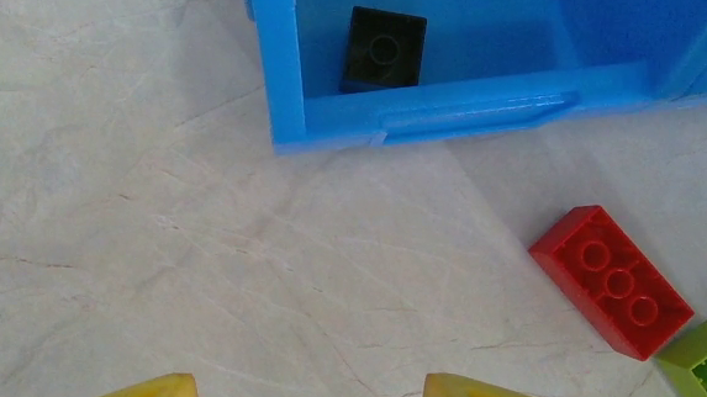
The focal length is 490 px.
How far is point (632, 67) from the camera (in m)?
0.177
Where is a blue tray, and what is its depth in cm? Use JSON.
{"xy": [558, 17], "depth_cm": 22.8}
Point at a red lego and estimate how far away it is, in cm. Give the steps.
Pixel: (586, 253)
Edges: (580, 310), (642, 255)
Size in the image = √((642 − 580)² + (310 − 255)²) = 83 px
Real size ≈ 3.5 cm
Depth = focal length × real size ÷ size in the image = 490 × 3.5 ÷ 83 = 20.7 cm
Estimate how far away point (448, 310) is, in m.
0.227
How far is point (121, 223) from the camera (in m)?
0.222
